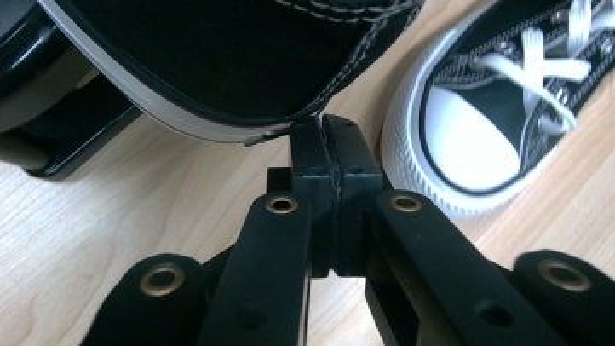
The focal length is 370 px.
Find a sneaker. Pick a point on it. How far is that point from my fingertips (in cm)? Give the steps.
Where the fingertips would meet: pixel (309, 135), depth ≈ 10.8 cm
Sneaker: pixel (496, 87), depth ≈ 19.0 cm
Forward = object depth - fingertip depth = 19.0 - 10.8 = 8.2 cm
Right of the fingertips ≈ 10.0 cm
Down from the fingertips ≈ -2.8 cm
Total distance = √(forward² + right² + down²) = √(8.2² + 10.0² + (-2.8)²) = 13.2 cm
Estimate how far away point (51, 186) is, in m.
0.203
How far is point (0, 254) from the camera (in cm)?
19.4
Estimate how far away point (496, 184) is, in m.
0.187
